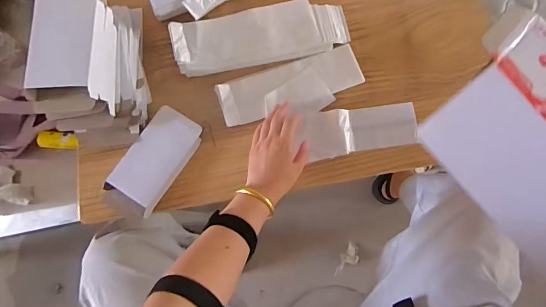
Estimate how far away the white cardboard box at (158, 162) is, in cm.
60.2
